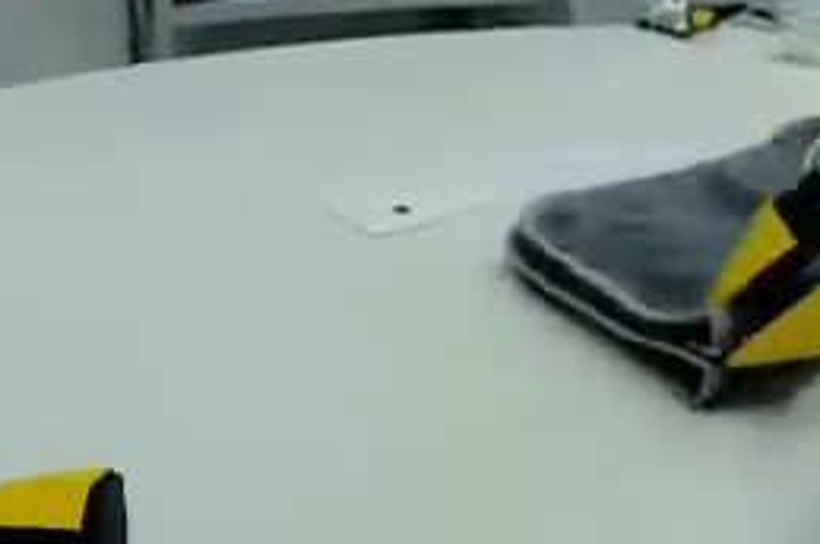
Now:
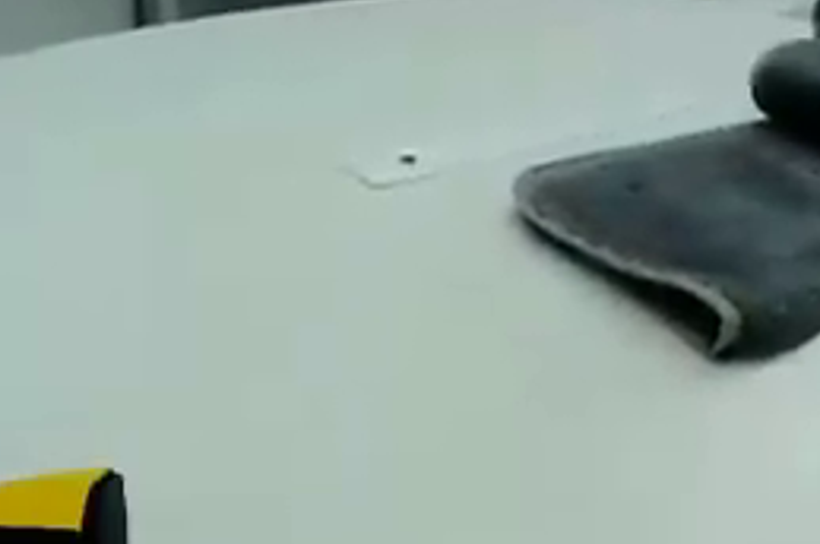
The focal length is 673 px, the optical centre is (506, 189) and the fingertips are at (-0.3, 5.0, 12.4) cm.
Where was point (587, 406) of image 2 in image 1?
[577, 446]
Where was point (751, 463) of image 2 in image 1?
[738, 497]
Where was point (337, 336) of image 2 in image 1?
[334, 379]
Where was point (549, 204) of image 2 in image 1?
[542, 237]
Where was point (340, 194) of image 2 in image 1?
[334, 237]
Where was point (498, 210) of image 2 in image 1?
[490, 260]
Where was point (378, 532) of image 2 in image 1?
out of view
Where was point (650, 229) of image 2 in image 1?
[639, 274]
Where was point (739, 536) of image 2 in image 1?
out of view
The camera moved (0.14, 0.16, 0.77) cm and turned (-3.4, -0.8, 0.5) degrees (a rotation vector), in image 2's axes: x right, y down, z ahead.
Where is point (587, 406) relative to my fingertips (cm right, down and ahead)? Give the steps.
Same point in image 1: (577, 446)
Lens distortion: small
Corrected for the turn = (577, 446) rotated by (3.4, 0.8, -0.5) degrees = (587, 401)
Disparity in y = 401 - 406 = -5 px, too small to triangulate
Depth: about 20.7 cm
Right of the camera: about 2.6 cm
Down from the camera: about 7.0 cm
From the fingertips = (right, down, depth) - fingertips = (2.6, 7.0, 20.7) - (-0.3, 5.0, 12.4) = (2.9, 2.0, 8.3) cm
Would closing now pinch that exact spot? no
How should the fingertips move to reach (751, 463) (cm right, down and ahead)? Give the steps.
Same point in image 1: (738, 497)
Lens distortion: too large to triangulate
Depth: about 18.2 cm
Right of the camera: about 7.4 cm
Down from the camera: about 8.3 cm
From the fingertips = (right, down, depth) - fingertips = (7.4, 8.3, 18.2) - (-0.3, 5.0, 12.4) = (7.7, 3.3, 5.8) cm
Would closing now pinch that exact spot? no
